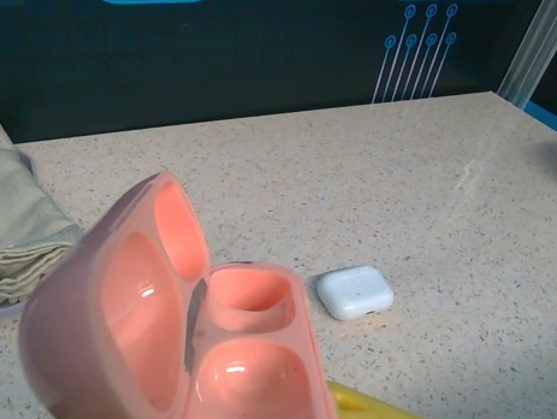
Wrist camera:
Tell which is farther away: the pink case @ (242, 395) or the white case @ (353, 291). white case
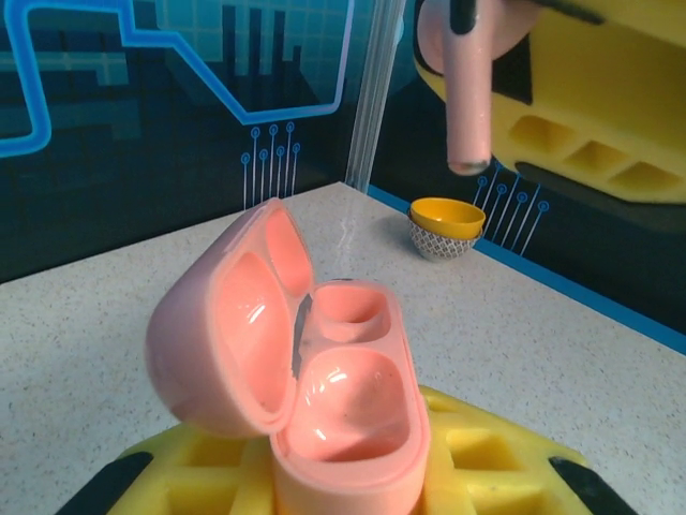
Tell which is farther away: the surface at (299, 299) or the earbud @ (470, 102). surface at (299, 299)
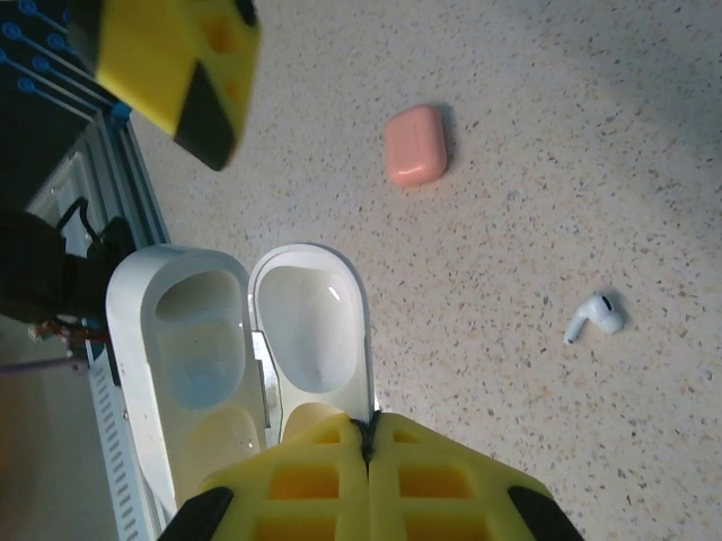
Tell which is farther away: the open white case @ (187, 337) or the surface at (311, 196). surface at (311, 196)
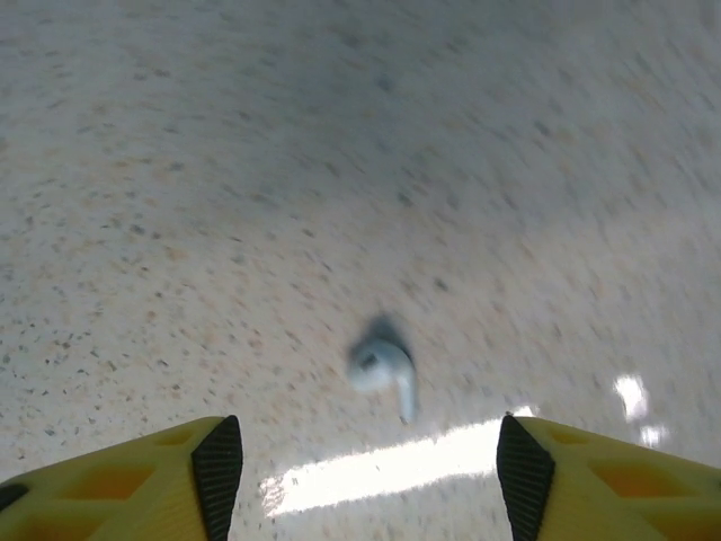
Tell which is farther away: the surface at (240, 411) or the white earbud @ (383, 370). surface at (240, 411)
